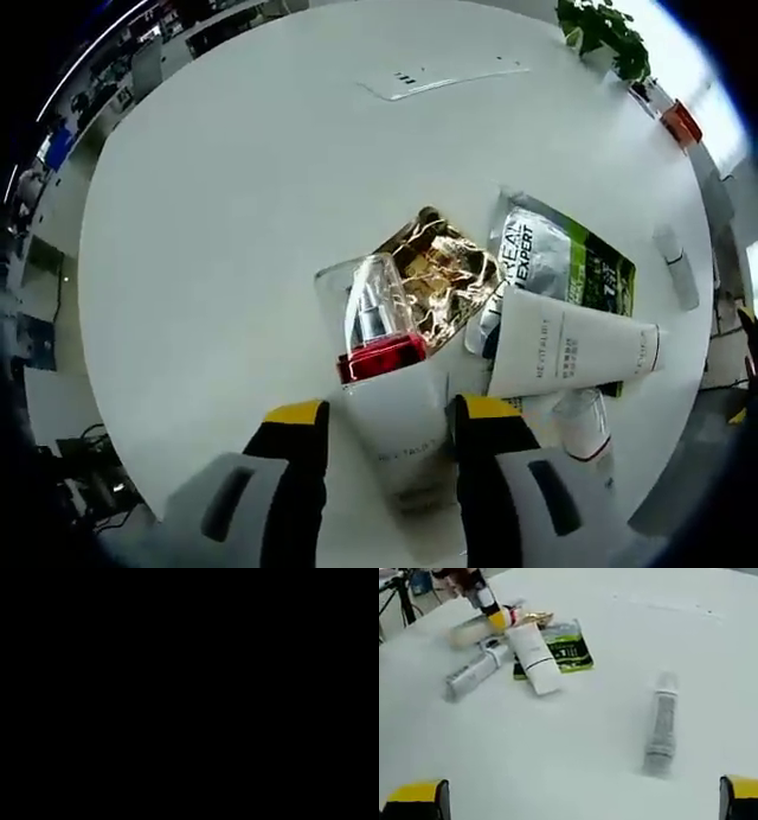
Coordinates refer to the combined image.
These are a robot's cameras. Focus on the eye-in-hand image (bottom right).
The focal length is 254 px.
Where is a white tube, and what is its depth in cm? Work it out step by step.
Position in the image: (536, 663)
Opposite edges: (522, 665), (549, 652)
Apparent size = √((549 - 522)² + (665 - 652)²) = 30 px
True size ≈ 4.1 cm
Depth = focal length × true size / apparent size = 254 × 4.1 / 30 = 34.7 cm
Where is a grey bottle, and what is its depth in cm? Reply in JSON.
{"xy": [658, 723], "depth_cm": 24.1}
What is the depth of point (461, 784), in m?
0.217
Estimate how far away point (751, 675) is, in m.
0.337
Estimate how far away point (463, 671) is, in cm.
32.7
